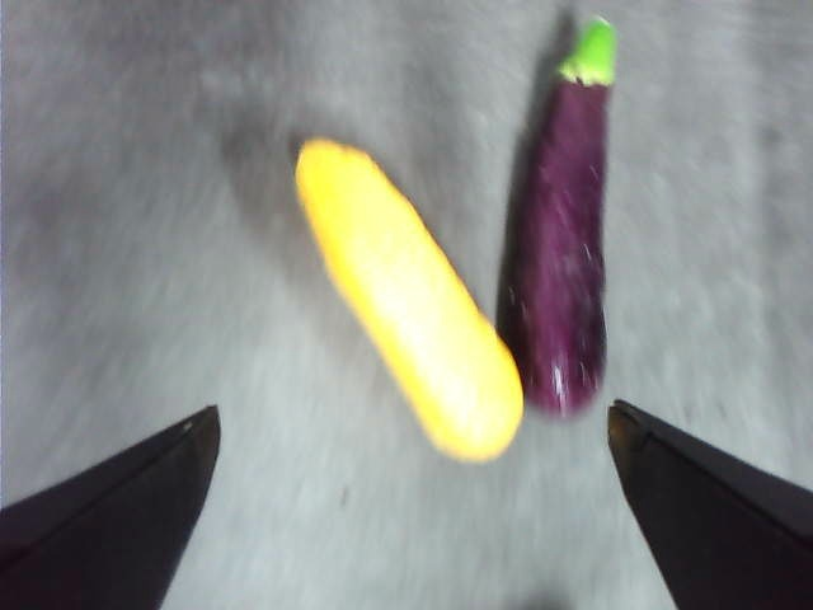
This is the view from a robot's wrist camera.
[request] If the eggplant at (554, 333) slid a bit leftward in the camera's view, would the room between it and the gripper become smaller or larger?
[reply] smaller
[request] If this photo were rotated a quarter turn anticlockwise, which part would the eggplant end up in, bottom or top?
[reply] top
